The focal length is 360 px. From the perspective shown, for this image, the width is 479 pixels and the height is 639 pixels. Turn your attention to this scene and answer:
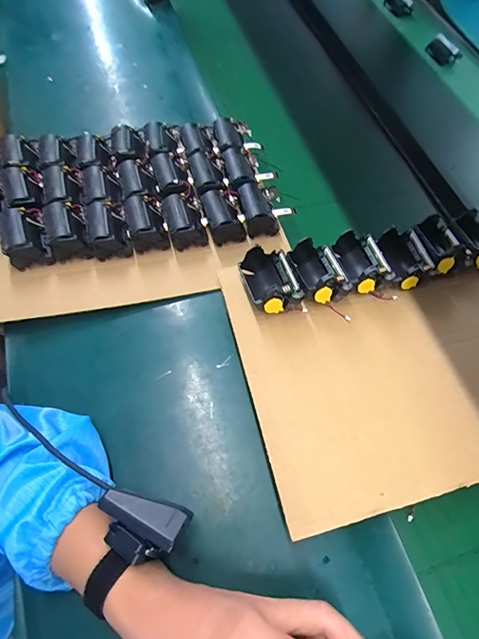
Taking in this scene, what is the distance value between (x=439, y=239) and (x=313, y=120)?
36.6cm

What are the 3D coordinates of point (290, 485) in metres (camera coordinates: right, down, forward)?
(0.046, 0.151, 0.317)

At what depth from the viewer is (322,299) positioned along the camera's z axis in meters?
0.403

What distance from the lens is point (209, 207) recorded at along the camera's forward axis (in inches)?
19.50

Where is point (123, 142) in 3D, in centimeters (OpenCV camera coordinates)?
(-16.5, -24.9, 55.1)

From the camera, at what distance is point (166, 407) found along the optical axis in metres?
0.407

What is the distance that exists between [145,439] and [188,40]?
0.751 m

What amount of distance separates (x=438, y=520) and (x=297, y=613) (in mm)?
201

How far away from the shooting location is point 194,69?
0.701 meters

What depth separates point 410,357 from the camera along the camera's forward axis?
387mm

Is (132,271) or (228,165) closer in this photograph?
(132,271)

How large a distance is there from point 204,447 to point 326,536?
15.2 cm

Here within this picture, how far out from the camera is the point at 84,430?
369 mm

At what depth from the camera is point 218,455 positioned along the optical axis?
1.243ft

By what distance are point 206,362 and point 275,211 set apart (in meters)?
0.239

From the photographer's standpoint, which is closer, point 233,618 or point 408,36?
point 233,618

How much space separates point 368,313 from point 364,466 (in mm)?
171

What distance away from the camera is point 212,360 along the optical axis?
1.428 ft

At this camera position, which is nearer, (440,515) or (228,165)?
(440,515)

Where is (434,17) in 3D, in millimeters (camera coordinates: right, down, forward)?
(458, -698, 900)

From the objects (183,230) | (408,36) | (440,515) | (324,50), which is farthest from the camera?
(408,36)

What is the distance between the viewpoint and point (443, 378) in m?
0.381

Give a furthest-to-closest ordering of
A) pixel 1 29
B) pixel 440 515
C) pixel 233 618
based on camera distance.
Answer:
pixel 1 29, pixel 440 515, pixel 233 618
